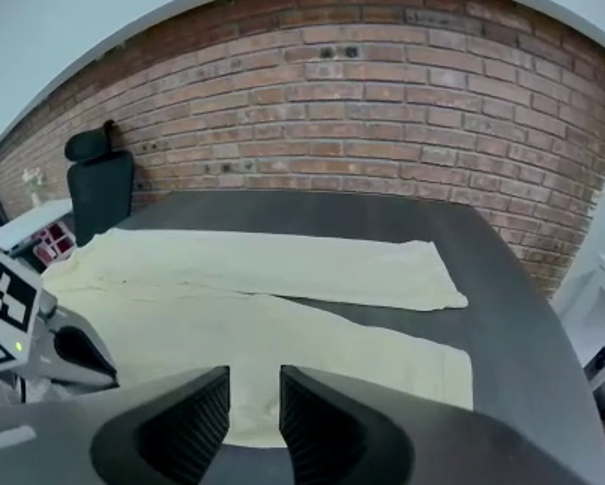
Of the two, the surface at column 394, row 200 and the brick wall at column 380, row 89, which one is farther back?
Answer: surface at column 394, row 200
Check whether the distance from the camera to the black office chair at column 95, row 177 is below 320 millimetres. (yes/no)
Answer: no
In this picture, how far from the camera is the surface at column 210, row 107? Give it in millimetres. Number only.
Answer: 704
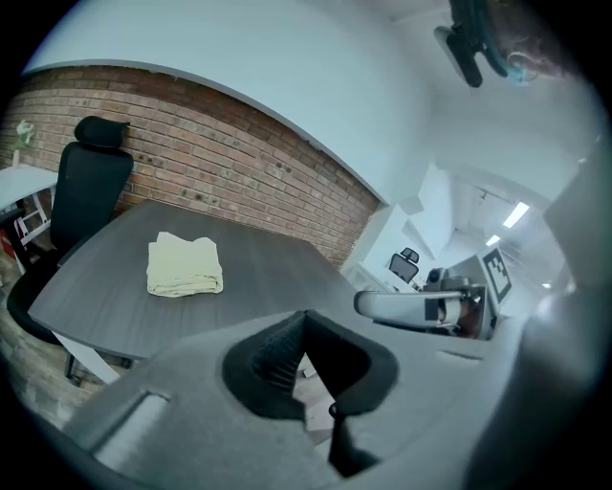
Of the two, the brick wall at column 229, row 162 and the surface at column 341, row 261, which one is farther back?
Answer: surface at column 341, row 261
Check whether the distance from the camera to the surface at column 414, row 265 is below 3000 millimetres. (yes/no)
Answer: yes
In this picture, how far from the camera is the surface at column 249, row 134? Give it in millimetres. Number only.
Answer: 688
